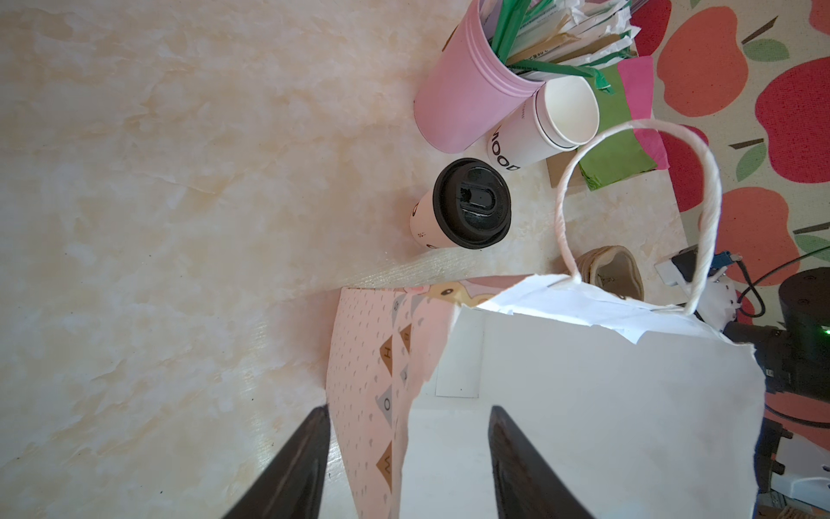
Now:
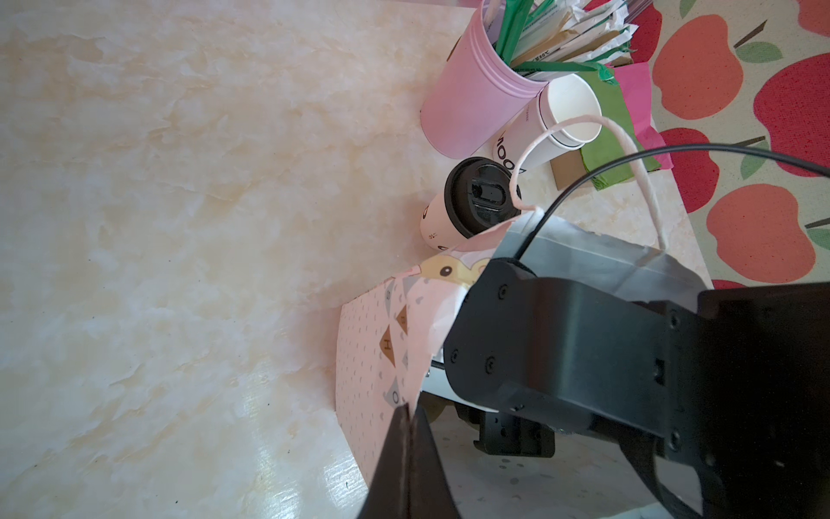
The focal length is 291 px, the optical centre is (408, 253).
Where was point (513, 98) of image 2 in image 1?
[508, 97]
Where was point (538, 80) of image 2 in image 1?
[535, 80]
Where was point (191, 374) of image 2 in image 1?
[174, 369]
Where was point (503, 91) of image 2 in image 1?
[498, 89]
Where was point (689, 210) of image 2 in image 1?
[681, 210]
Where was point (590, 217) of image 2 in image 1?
[582, 215]
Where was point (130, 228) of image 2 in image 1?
[107, 221]
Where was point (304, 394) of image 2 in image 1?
[288, 390]
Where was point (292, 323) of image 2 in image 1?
[277, 320]
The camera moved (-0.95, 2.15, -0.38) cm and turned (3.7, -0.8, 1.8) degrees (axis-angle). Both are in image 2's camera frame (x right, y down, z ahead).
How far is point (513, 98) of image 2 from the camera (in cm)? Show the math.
Same point in image 1: (508, 97)
Lens distortion: small, but non-square pixels can throw off triangulation
Depth ≈ 31.4 cm
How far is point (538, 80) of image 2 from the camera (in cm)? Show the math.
Same point in image 1: (535, 80)
Lens distortion: small, but non-square pixels can throw off triangulation
Depth ≈ 30.4 cm
